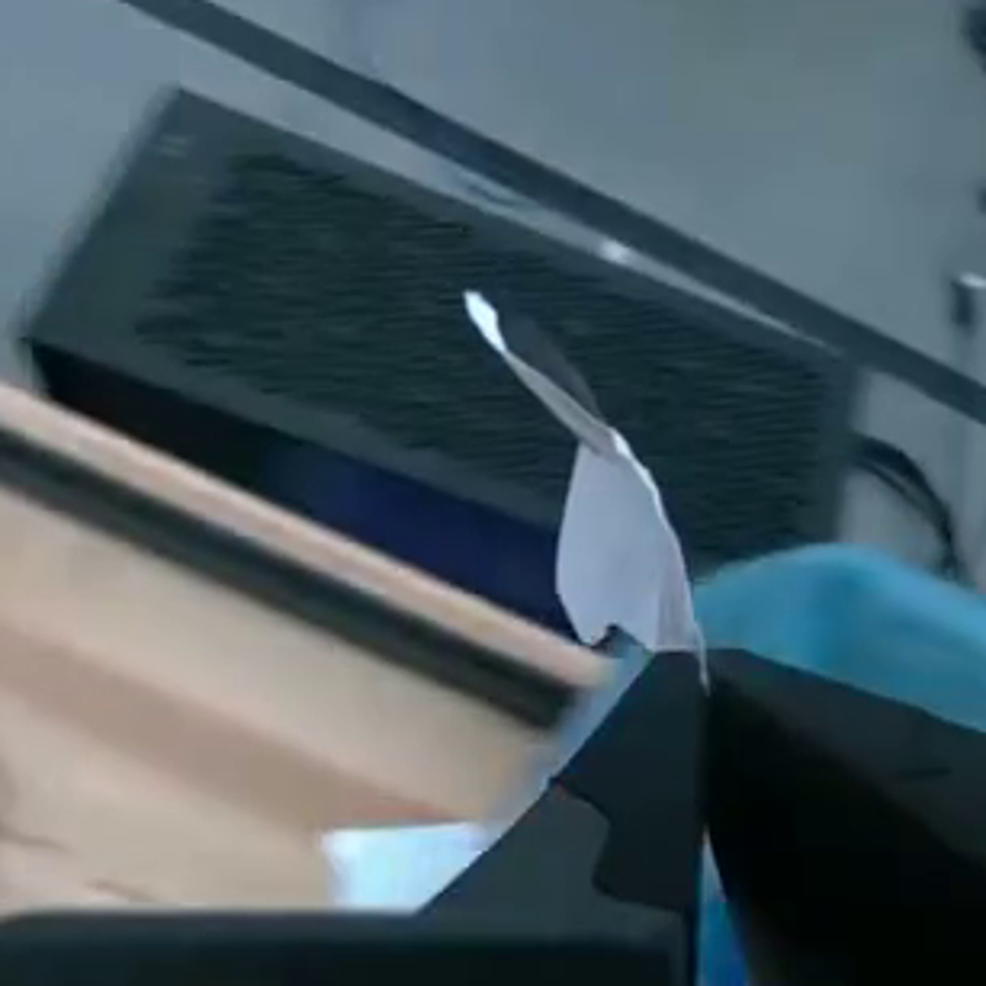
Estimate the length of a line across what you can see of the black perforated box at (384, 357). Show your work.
Real span ~ 58.4 cm
Edges: (82, 237), (832, 535)
Span in the image = sqrt((832 - 82)**2 + (535 - 237)**2) = 807 px
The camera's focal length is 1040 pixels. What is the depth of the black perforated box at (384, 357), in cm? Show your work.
Depth = focal length * real span / span in the image = 1040 * 58.4 / 807 = 75.3 cm
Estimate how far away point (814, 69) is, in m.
1.845
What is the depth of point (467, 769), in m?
0.473
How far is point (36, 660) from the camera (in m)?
0.433
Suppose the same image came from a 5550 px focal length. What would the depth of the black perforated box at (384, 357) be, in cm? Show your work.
Depth = focal length * real span / span in the image = 5550 * 58.4 / 807 = 401.6 cm
